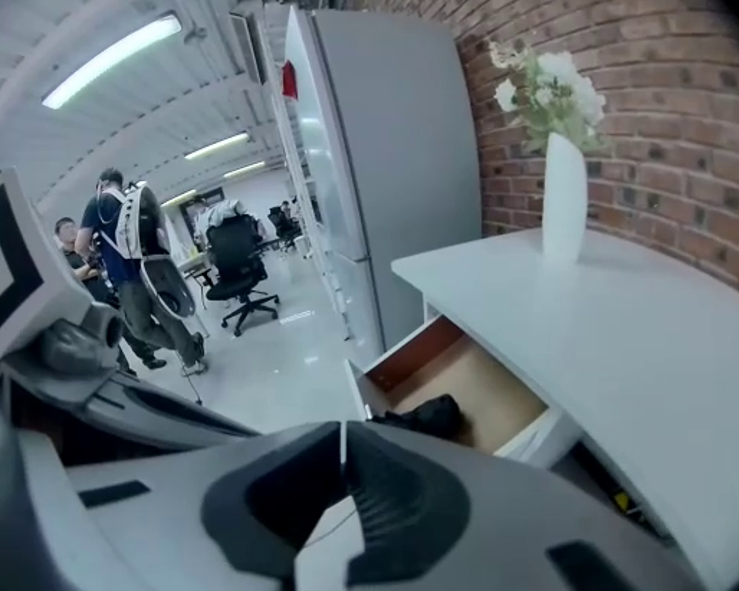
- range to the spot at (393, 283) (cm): 77
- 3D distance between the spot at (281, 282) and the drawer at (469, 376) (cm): 275
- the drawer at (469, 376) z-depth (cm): 42
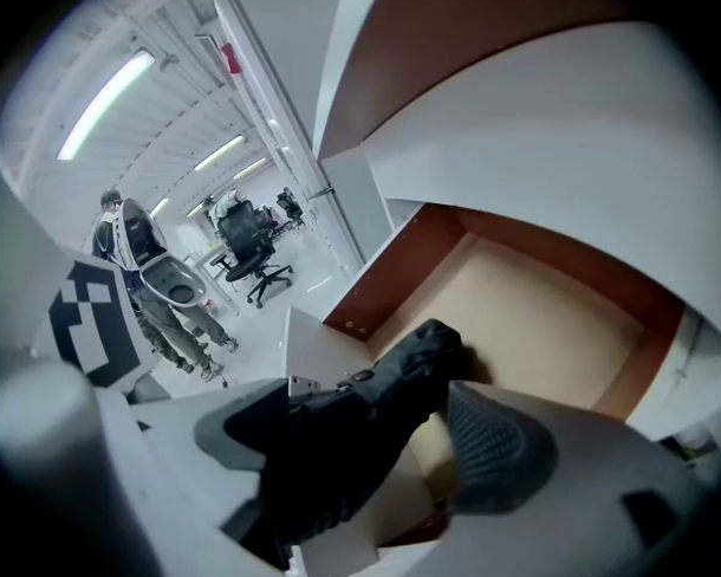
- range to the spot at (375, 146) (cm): 17
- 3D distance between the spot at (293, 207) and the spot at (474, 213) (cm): 445
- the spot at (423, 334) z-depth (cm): 16
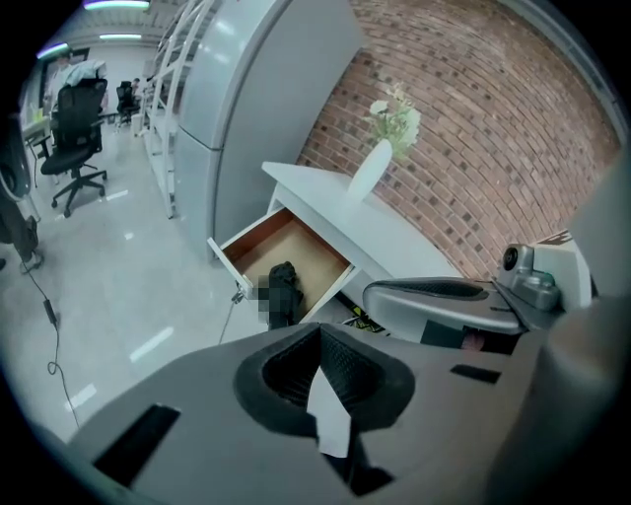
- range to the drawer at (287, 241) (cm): 52
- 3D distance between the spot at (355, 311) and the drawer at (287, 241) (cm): 83
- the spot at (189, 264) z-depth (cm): 74
